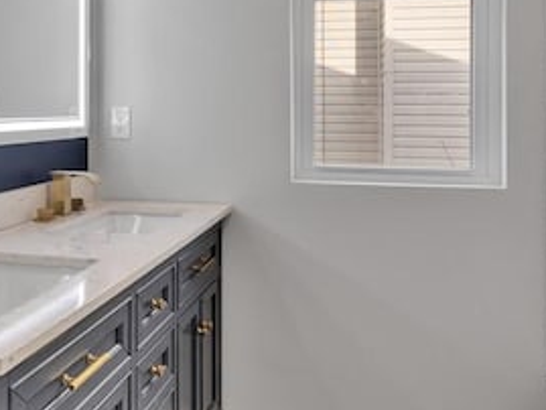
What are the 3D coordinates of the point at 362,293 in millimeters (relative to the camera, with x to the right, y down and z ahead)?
(310, 304, 2468)

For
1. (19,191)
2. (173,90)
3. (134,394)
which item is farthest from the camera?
(173,90)

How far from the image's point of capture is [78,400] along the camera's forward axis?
4.49ft

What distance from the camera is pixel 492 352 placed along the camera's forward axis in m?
2.42

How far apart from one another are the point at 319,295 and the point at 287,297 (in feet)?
0.39

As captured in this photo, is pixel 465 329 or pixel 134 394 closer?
pixel 134 394

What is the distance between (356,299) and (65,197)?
1090 millimetres

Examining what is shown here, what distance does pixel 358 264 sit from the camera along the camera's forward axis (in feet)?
8.06

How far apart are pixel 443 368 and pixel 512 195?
2.12 feet

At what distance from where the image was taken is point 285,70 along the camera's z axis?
241 centimetres

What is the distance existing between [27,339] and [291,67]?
1573 mm

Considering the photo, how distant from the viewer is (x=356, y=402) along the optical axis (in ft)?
8.31

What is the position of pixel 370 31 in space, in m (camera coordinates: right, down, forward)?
(0.36, -0.66, 2.47)

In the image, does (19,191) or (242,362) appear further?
(242,362)

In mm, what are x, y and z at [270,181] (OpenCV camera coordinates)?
(-13, -93, 2473)

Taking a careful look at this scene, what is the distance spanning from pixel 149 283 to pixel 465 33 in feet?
4.83

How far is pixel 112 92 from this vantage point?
2534mm

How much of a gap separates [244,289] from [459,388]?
81 cm

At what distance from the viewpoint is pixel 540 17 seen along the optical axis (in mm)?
2235

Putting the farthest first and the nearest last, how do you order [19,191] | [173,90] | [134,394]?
[173,90] → [19,191] → [134,394]

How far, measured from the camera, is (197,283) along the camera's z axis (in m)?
2.22

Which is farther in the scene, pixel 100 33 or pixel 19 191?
pixel 100 33

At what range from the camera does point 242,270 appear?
2.54m
